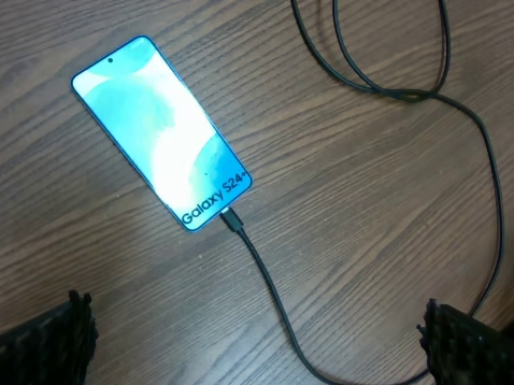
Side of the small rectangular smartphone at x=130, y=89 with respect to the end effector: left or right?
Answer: Left
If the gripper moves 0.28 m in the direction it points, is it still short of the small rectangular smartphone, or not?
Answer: No
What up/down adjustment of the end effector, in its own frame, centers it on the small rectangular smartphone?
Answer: Up by 0.024 m
